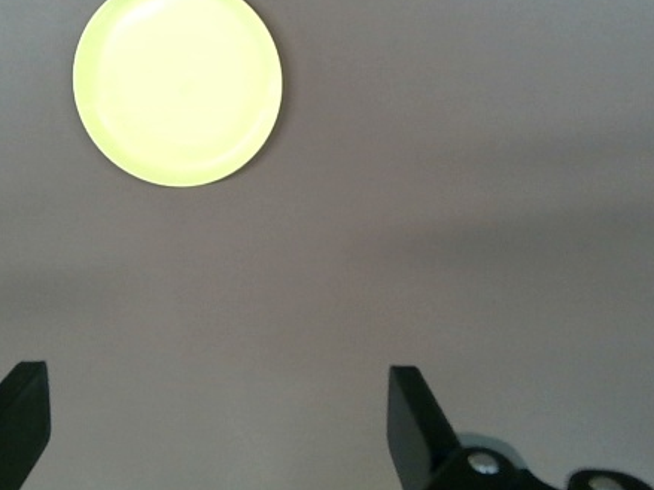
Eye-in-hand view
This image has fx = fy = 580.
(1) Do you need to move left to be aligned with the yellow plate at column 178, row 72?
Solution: Yes
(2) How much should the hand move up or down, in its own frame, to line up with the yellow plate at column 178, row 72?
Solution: Up 11 cm
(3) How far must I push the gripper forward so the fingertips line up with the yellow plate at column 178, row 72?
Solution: 37 cm
